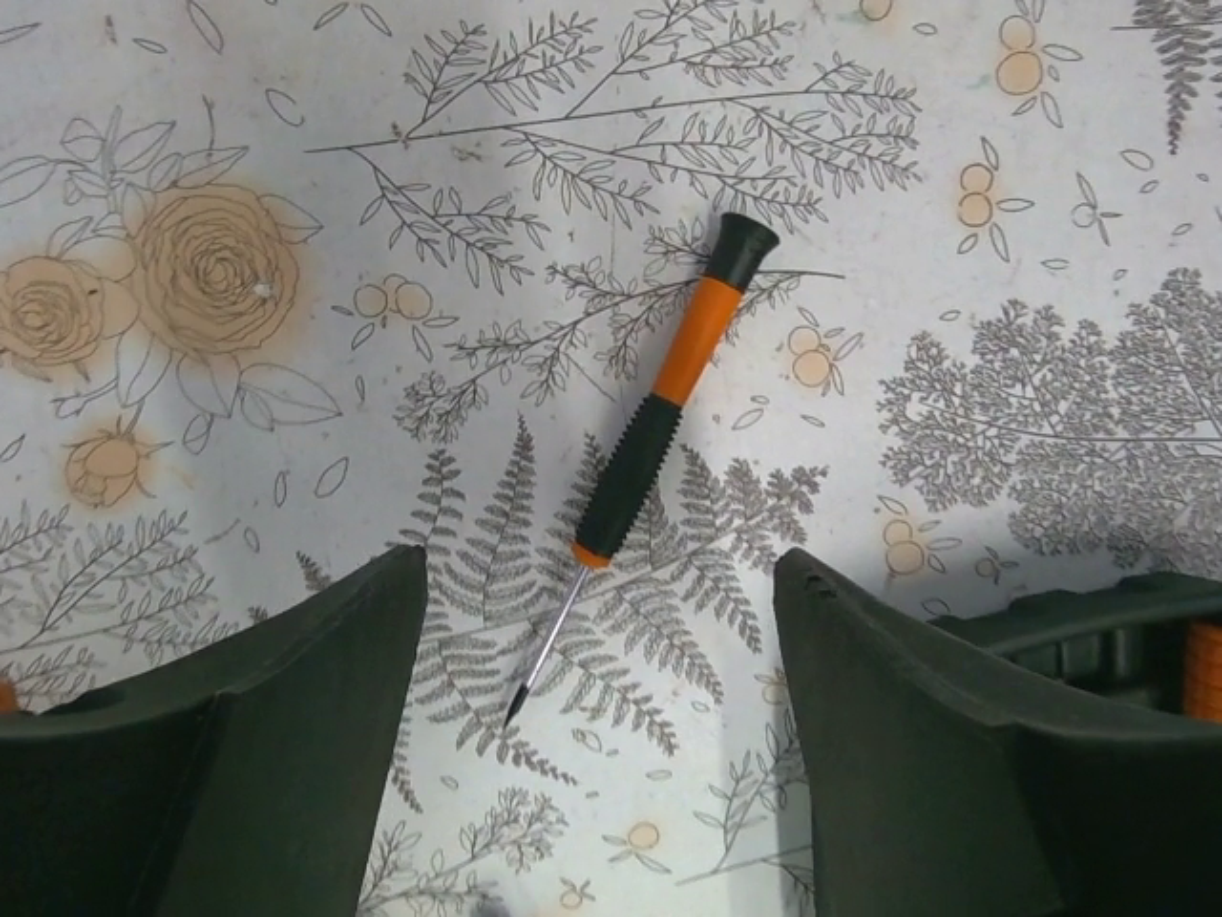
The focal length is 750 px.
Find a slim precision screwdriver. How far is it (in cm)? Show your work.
Position in the image: (745, 239)
Opposite edges: (504, 721), (754, 220)
Apparent size = sqrt((754 - 504)^2 + (721 - 220)^2) = 560 px
Actual size ≈ 14.4 cm
Depth = focal length * actual size / apparent size = 750 * 14.4 / 560 = 19.3 cm
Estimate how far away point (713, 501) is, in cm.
19.9
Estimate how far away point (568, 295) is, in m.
0.189
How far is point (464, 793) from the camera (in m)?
0.203
